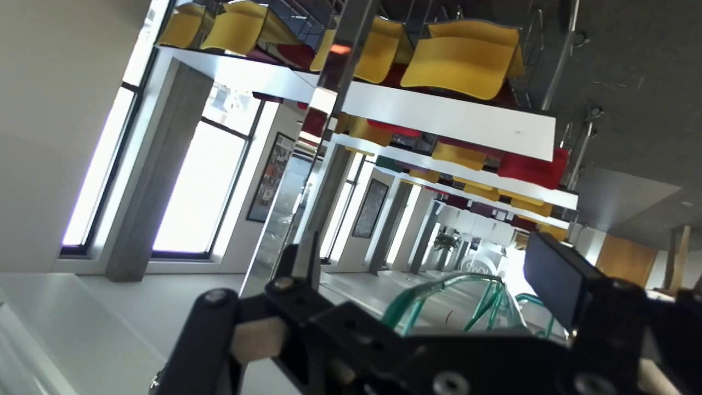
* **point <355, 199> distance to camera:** 7.085 m
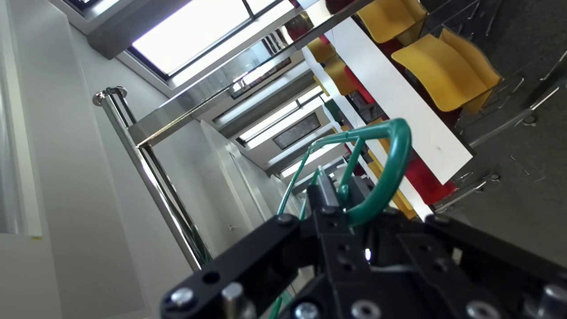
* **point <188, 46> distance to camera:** 4.476 m
